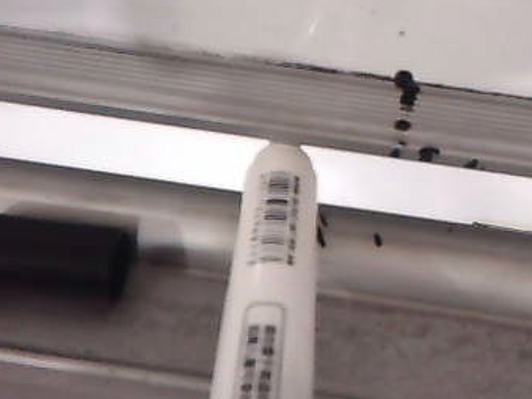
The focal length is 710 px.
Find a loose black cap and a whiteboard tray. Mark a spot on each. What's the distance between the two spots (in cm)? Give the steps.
Loose black cap: pixel (40, 253), depth ≈ 13.5 cm
Whiteboard tray: pixel (513, 343), depth ≈ 13.9 cm
Offset across the image ≈ 9.2 cm
Depth offset = 13.9 − 13.5 = 0.4 cm
Straight-line distance = √(offset across the image² + depth offset²) = √(9.2² + 0.4²) = 9.2 cm
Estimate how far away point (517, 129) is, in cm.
13.5
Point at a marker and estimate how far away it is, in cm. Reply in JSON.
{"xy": [264, 327], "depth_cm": 10.7}
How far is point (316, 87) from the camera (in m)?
0.135
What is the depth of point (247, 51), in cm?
13.4
